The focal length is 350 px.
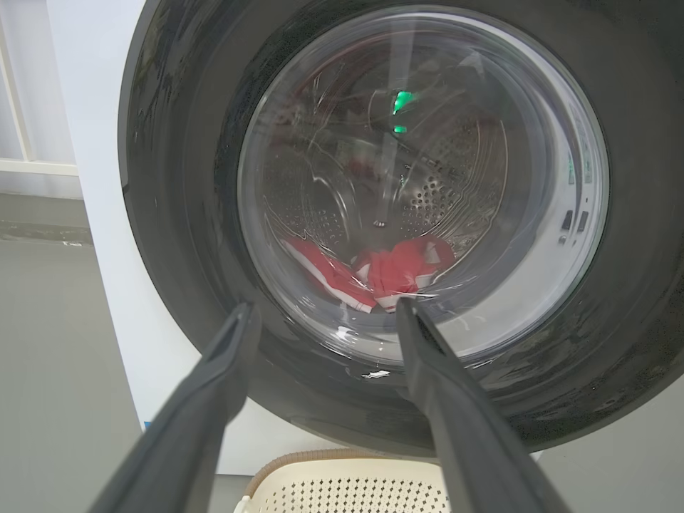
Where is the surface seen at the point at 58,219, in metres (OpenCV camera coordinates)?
(-0.773, -0.100, 0.923)

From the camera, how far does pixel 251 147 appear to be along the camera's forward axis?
0.280 meters

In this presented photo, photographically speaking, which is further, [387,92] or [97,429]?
[97,429]

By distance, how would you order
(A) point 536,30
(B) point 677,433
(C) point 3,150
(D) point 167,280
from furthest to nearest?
(C) point 3,150 → (B) point 677,433 → (D) point 167,280 → (A) point 536,30

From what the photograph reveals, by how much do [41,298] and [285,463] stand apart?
0.676 meters

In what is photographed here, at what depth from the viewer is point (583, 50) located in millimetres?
228

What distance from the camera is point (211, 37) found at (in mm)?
214

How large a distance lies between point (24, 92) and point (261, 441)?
1004 millimetres

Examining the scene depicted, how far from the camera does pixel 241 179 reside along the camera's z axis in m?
0.288

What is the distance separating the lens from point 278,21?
220 millimetres

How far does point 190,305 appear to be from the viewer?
1.015 feet

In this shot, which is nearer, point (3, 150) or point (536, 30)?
point (536, 30)

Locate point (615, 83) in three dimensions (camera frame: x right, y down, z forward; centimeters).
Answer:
(18.9, -12.0, 23.3)

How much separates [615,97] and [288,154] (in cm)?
25.1

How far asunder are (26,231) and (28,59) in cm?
43.3

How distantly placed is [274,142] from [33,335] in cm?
68.4

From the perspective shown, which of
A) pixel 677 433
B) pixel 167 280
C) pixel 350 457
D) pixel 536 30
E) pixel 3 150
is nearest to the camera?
pixel 536 30

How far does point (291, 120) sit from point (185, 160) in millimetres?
93

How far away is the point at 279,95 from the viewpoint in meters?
0.268

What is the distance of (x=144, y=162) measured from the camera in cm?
24.6

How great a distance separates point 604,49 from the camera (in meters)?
0.223

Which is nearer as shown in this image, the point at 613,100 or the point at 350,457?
the point at 613,100

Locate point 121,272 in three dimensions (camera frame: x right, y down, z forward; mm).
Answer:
(-201, 15, 313)
